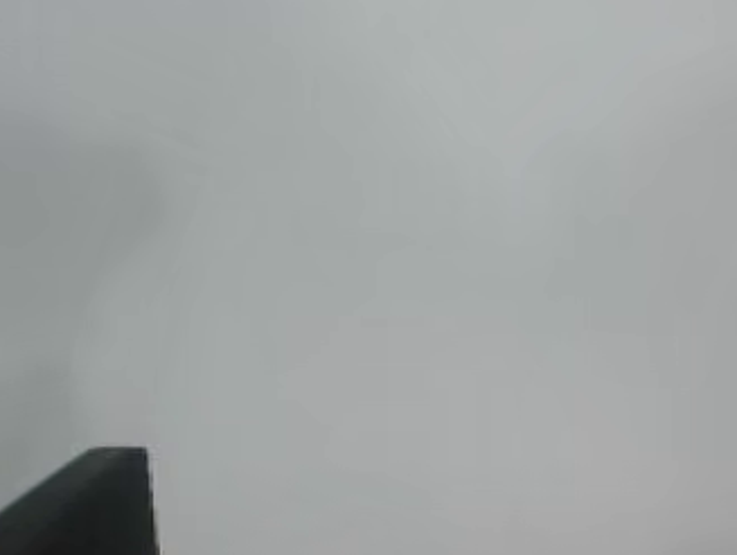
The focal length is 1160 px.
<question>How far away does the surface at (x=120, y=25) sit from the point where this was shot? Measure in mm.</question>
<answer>341</answer>
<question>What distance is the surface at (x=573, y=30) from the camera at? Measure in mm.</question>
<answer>333</answer>
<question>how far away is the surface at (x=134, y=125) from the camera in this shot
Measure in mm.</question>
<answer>334</answer>
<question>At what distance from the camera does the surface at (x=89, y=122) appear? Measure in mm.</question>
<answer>335</answer>
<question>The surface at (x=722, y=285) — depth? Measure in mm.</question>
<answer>314</answer>
